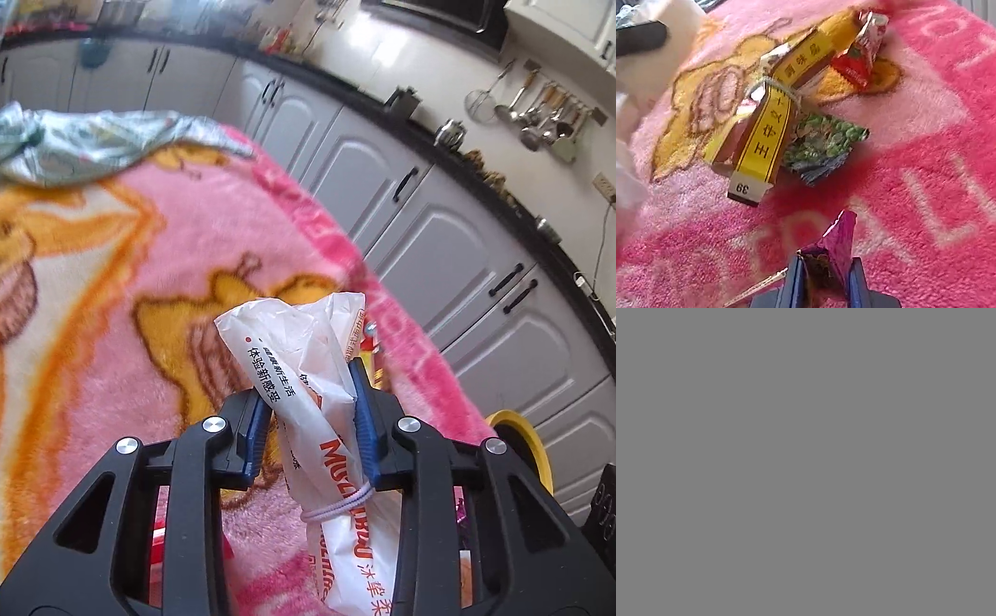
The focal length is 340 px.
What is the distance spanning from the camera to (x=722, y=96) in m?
0.280

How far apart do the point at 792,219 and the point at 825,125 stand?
61 millimetres

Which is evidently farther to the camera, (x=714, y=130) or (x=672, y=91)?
(x=672, y=91)

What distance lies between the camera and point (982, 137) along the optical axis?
6.57 inches

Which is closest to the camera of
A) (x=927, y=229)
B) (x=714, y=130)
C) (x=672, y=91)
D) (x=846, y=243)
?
(x=846, y=243)

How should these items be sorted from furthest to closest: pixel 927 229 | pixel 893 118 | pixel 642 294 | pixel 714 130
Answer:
pixel 714 130
pixel 893 118
pixel 642 294
pixel 927 229

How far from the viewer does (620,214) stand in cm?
11.8

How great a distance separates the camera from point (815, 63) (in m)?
0.216

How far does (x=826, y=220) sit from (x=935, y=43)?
0.563ft

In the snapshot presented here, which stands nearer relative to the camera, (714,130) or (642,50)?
(642,50)

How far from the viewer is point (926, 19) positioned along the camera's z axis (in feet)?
0.890

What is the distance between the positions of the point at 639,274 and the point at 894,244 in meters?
0.149

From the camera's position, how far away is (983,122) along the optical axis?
0.571 feet

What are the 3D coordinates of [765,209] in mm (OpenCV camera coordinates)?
(-22, 30, 180)

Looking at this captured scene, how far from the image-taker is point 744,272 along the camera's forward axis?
0.156 m

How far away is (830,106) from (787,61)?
0.139 feet

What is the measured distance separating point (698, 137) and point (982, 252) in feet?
0.683

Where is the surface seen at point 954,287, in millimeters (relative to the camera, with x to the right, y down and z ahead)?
(61, 54, 119)

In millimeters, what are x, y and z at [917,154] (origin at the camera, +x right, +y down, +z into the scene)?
(60, 0, 174)

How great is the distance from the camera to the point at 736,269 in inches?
6.28

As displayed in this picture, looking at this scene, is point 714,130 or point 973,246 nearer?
point 973,246

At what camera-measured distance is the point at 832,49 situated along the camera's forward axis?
8.63 inches

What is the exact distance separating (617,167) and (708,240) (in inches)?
2.96
